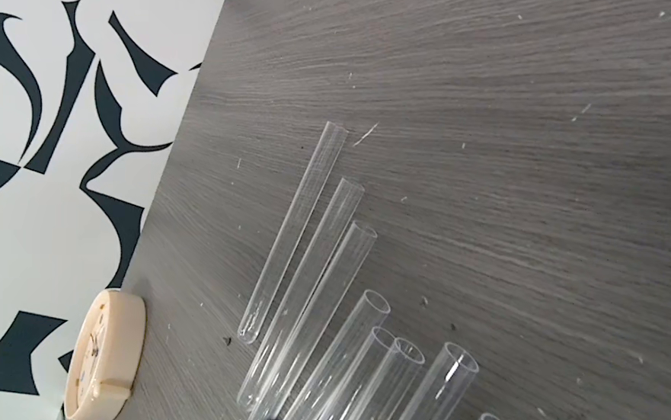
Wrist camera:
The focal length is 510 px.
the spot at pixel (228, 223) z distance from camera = 465 millimeters
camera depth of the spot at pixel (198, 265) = 496 millimeters
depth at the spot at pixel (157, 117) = 721 millimeters
